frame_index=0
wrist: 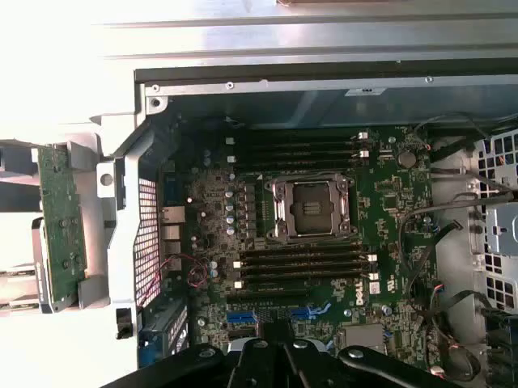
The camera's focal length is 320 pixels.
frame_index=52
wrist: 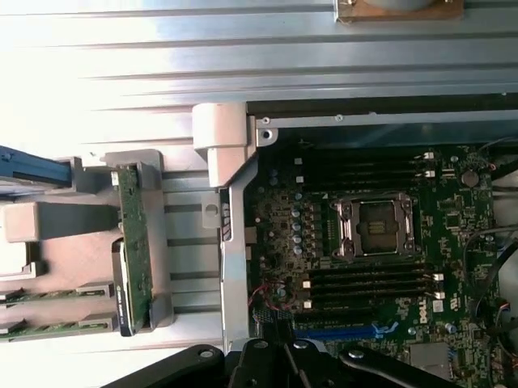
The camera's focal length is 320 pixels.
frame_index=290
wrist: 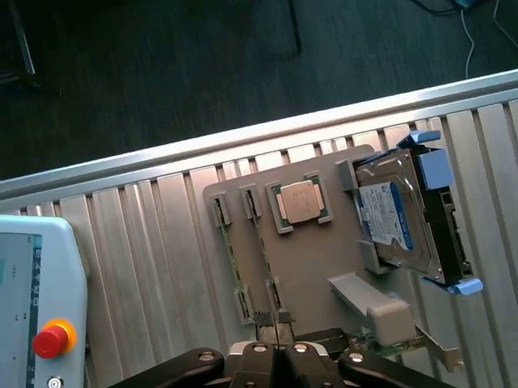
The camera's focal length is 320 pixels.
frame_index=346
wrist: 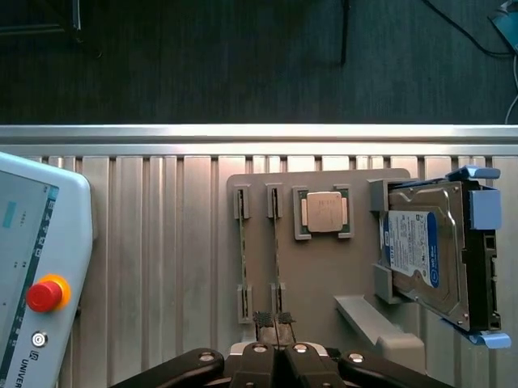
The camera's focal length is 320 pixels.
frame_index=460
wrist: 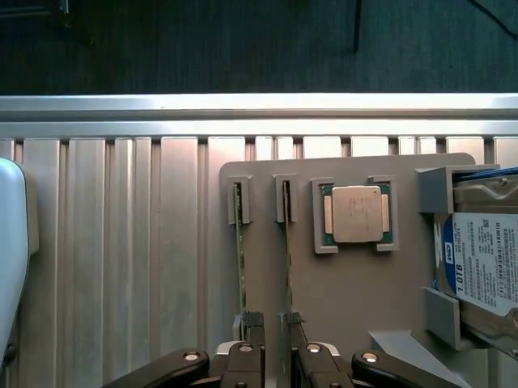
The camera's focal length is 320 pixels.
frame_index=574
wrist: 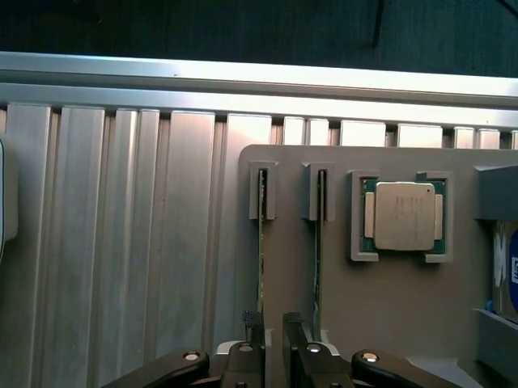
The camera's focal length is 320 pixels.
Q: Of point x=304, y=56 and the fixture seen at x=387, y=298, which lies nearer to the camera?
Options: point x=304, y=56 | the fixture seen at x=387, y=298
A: the fixture seen at x=387, y=298
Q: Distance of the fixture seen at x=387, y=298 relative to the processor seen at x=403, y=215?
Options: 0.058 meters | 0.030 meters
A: 0.058 meters
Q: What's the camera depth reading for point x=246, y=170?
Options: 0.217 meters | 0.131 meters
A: 0.217 meters
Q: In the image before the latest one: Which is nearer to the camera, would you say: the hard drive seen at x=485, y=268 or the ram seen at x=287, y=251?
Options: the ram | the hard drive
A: the hard drive
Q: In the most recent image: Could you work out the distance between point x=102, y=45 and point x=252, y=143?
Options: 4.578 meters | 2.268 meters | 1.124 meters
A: 1.124 meters
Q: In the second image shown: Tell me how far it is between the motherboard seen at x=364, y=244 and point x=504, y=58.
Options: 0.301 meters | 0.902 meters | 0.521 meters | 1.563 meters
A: 0.301 meters
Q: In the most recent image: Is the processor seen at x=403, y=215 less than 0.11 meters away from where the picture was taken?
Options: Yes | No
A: No
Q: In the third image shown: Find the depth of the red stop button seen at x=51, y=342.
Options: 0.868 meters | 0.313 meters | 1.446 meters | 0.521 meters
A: 0.313 meters
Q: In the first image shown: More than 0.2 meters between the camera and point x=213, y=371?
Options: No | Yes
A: No
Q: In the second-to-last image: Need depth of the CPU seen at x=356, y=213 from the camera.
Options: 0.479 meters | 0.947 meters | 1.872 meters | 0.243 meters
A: 0.243 meters
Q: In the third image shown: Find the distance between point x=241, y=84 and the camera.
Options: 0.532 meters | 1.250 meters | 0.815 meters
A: 1.250 meters
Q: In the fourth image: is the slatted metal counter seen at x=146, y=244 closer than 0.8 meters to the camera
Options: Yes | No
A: Yes
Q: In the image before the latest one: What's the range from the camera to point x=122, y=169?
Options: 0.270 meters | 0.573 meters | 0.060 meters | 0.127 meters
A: 0.270 meters
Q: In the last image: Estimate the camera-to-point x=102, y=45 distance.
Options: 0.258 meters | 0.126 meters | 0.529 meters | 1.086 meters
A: 1.086 meters
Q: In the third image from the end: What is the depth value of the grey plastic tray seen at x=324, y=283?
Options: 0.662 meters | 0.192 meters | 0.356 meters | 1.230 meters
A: 0.356 meters
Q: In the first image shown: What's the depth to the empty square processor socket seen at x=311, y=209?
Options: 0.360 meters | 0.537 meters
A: 0.360 meters
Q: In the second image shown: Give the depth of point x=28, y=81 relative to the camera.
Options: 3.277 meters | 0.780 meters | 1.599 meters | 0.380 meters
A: 0.380 meters
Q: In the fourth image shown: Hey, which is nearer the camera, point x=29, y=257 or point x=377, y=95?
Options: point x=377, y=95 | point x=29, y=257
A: point x=29, y=257
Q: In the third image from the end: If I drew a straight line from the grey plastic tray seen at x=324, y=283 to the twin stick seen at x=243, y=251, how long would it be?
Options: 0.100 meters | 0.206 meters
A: 0.100 meters
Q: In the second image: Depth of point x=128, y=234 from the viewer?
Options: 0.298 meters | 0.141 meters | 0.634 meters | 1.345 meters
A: 0.298 meters
